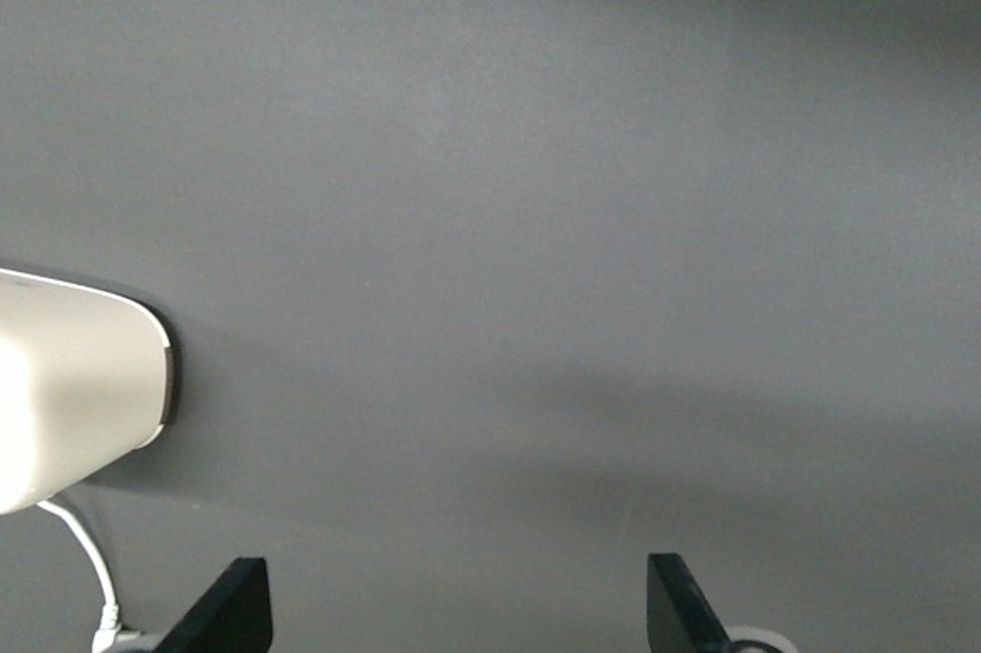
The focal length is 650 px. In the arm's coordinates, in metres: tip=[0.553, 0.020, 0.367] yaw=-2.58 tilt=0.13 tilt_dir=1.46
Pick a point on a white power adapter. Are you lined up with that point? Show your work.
White power adapter: at (67, 363)
Where the gripper would land: (525, 343)
Error right in the picture ≈ -0.299 m
Error up in the picture ≈ 0.012 m (measured in the arm's xy plane; from this camera angle, the point appears below the landing spot)
Picture right, in the arm's axes = (cos(yaw), sin(yaw)) = (cos(-2.58), sin(-2.58)) = (-0.846, -0.533)
Picture up, in the arm's axes = (-sin(yaw), cos(yaw)) = (0.533, -0.846)
Move = error right × picture right + error up × picture up = -0.299 × (-0.846, -0.533) + 0.012 × (0.533, -0.846) = (0.259, 0.149) m
Goal = tip + move = (0.553, 0.020) + (0.259, 0.149) = (0.812, 0.169) m
Distance to move = √(0.259² + 0.149²) = 0.299 m
Lined up (within 0.02 m)? 0.299 ≥ 0.02, so no
